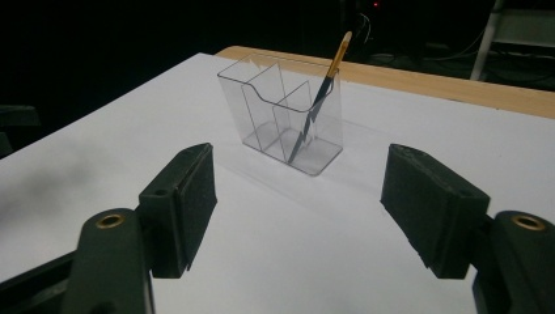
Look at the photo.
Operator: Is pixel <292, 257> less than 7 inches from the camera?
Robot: no
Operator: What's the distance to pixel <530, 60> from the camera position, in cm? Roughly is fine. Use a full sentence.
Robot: In this image, the depth of pixel <530, 60> is roughly 161 centimetres.
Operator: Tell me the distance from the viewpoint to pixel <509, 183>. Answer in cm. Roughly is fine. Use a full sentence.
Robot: Relative to the camera, pixel <509, 183> sits at a depth of 26 centimetres.
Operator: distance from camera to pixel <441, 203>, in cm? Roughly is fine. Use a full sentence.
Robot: Pixel <441, 203> appears at a camera distance of 7 centimetres.
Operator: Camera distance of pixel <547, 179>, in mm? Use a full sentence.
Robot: Seen from the camera, pixel <547, 179> lies at a depth of 257 millimetres.
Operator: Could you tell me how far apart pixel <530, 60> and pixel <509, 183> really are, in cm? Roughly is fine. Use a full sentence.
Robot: The actual distance between pixel <530, 60> and pixel <509, 183> is close to 191 centimetres.
